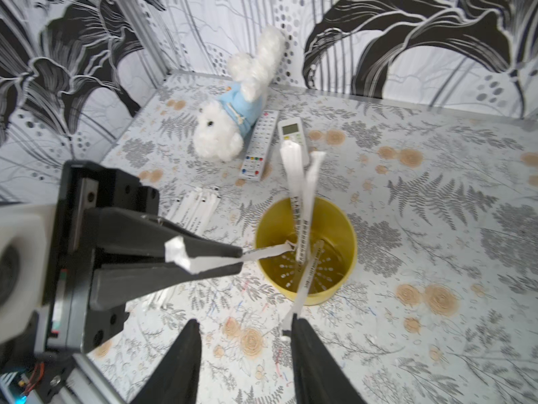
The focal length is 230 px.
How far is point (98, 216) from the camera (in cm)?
11.8
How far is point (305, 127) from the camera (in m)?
0.527
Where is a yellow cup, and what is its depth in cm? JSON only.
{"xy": [331, 217], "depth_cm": 29.4}
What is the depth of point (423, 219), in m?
0.380
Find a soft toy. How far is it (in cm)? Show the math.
Pixel: (228, 116)
Endpoints: (206, 158), (275, 28)
Size in the image = √((275 − 206)² + (158 − 28)²) = 147 px
True size ≈ 30.3 cm
Depth = focal length × true size / size in the image = 230 × 30.3 / 147 = 47.4 cm
